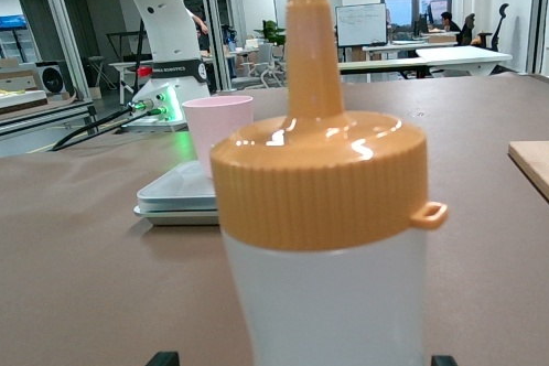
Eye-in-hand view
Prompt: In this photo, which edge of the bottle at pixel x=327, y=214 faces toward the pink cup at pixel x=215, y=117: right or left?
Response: Left.

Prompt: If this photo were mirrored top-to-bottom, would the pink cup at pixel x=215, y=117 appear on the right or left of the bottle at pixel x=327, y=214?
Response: Left.

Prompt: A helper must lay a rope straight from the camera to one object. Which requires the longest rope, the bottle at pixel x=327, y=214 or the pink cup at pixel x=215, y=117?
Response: The pink cup.

